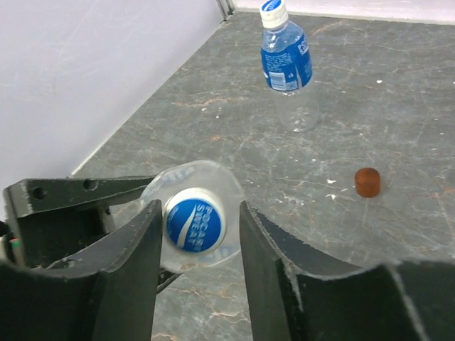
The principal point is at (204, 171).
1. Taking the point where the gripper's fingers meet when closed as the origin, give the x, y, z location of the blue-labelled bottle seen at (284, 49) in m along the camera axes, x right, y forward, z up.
(0.102, 0.235, 0.170)
